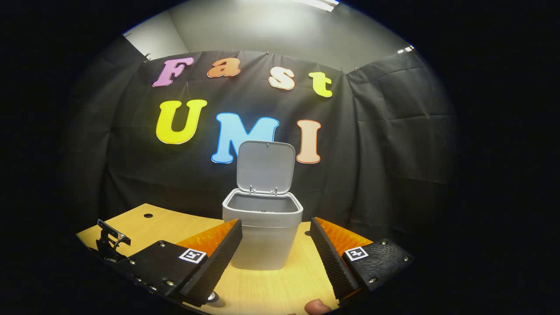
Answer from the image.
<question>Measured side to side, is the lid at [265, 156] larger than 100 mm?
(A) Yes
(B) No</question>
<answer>(A) Yes</answer>
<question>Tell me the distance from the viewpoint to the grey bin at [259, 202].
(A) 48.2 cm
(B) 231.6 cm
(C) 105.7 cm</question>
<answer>(A) 48.2 cm</answer>
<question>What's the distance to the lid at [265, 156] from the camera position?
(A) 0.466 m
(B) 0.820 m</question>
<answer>(A) 0.466 m</answer>
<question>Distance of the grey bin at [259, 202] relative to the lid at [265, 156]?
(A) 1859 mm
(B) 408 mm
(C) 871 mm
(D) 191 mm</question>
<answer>(D) 191 mm</answer>
